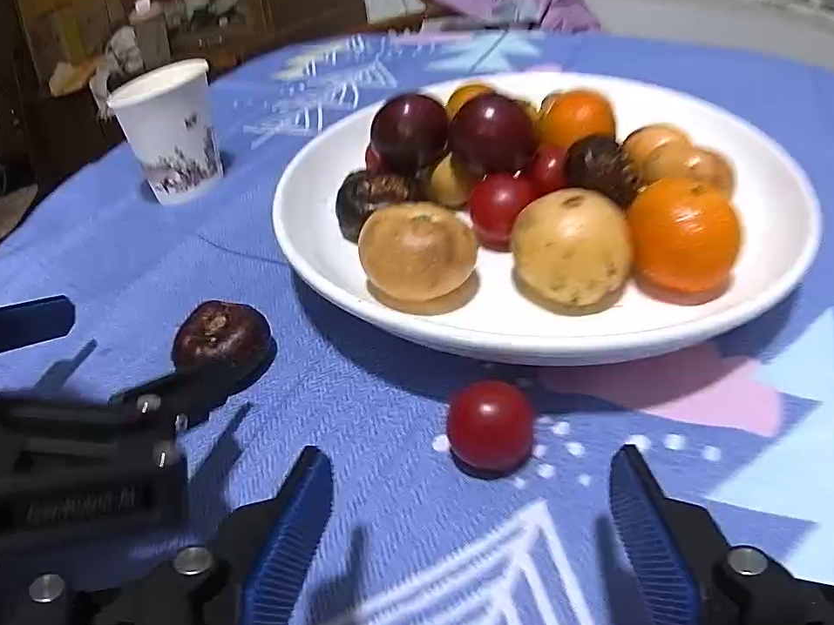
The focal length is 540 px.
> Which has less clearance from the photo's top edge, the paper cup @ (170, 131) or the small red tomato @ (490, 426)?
the paper cup
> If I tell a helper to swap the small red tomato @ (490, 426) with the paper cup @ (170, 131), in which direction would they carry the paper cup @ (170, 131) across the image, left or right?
right
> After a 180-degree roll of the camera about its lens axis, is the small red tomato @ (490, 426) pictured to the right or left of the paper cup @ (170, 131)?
left
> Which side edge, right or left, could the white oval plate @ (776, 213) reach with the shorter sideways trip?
right
